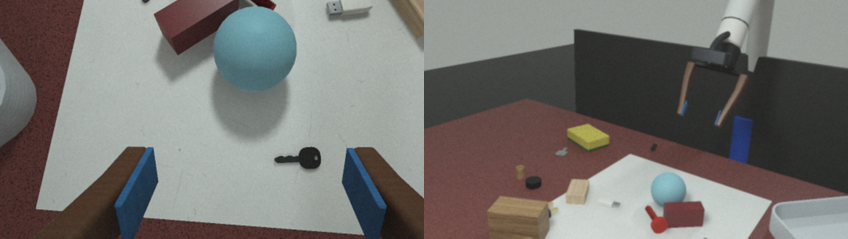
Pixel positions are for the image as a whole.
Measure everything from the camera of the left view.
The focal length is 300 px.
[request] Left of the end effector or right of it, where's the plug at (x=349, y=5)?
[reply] To line up with the plug at (x=349, y=5), the gripper must shift right.
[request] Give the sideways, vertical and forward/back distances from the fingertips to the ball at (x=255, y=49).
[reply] To bring the fingertips to the ball at (x=255, y=49), the gripper must move 0.4 cm to the right, 1.4 cm up and 11.5 cm forward.
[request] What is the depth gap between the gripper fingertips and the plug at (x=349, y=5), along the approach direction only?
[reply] Depth-wise, along the approach, the plug at (x=349, y=5) lies in front of the fingers by 20.6 cm.
